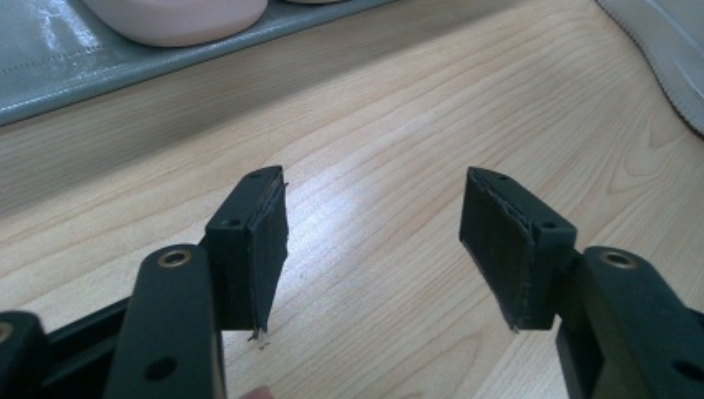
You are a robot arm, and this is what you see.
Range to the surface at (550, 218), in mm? 80 millimetres
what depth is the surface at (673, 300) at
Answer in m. 0.061 metres
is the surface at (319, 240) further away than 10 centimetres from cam yes
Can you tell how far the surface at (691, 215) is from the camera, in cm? 23.5 centimetres
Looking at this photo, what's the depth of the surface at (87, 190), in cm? 15.4 centimetres
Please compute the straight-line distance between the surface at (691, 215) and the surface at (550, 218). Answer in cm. 23.6 centimetres
